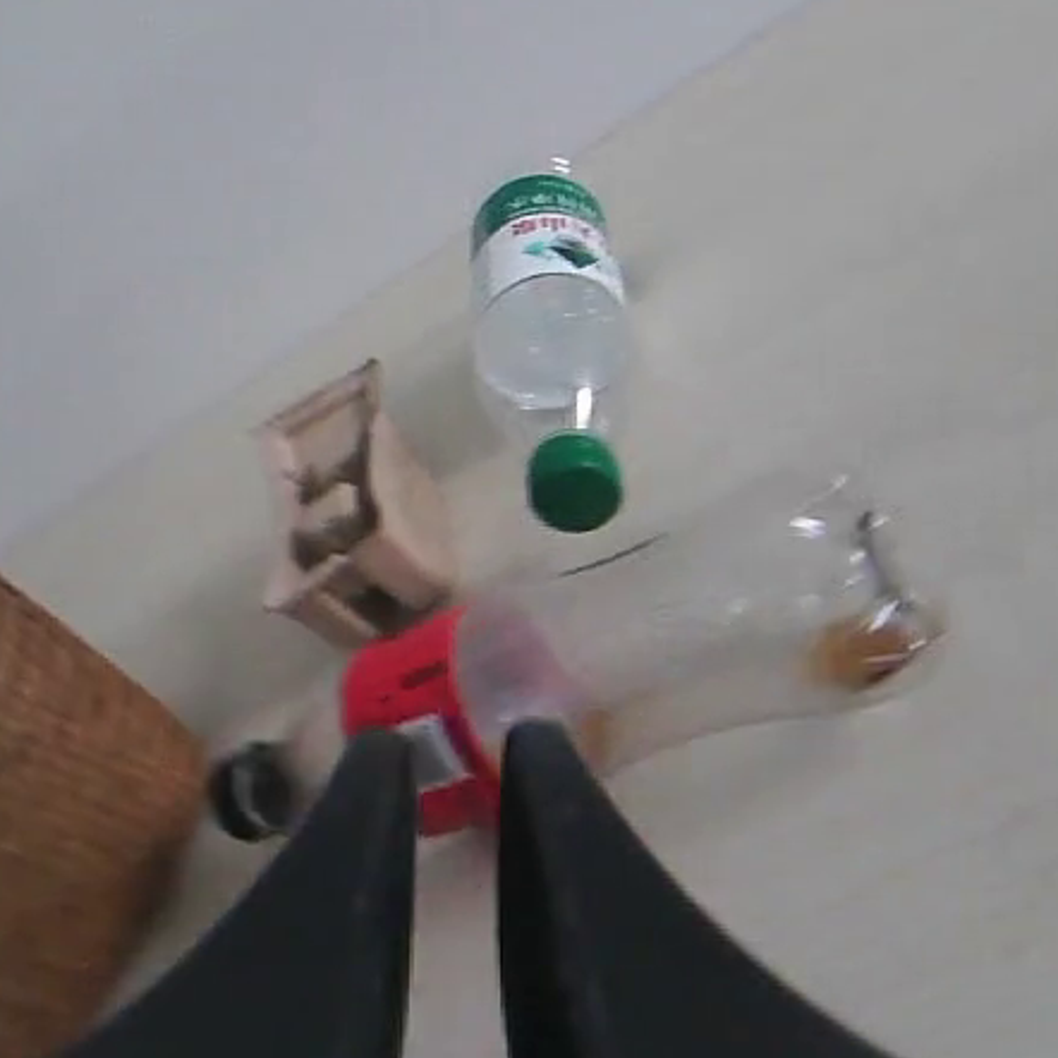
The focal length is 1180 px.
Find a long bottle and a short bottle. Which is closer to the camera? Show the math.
Long bottle: pixel (774, 609), depth ≈ 35.5 cm
Short bottle: pixel (549, 298), depth ≈ 45.0 cm
Depths: 35.5 < 45.0
Closer: long bottle
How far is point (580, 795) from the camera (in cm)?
10.0
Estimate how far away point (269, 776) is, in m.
0.41
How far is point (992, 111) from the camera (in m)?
0.45
